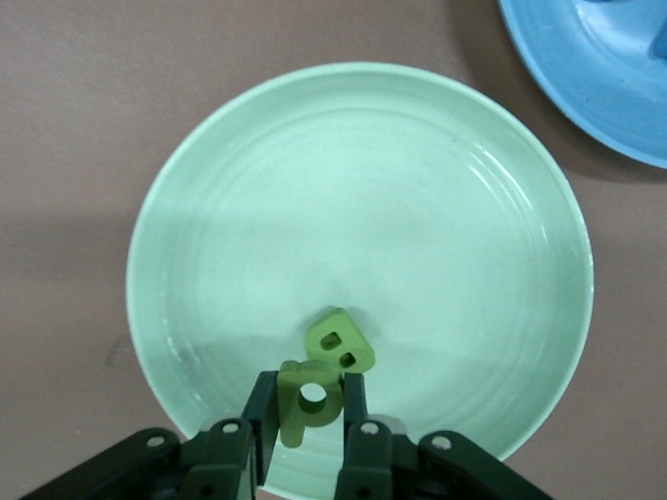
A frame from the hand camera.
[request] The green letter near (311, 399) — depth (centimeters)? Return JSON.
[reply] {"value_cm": 17.2}
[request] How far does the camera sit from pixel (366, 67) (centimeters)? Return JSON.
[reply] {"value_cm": 15.5}
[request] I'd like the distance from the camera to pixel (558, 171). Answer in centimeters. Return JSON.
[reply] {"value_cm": 16.5}
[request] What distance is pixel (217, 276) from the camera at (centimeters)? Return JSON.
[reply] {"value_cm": 19.7}
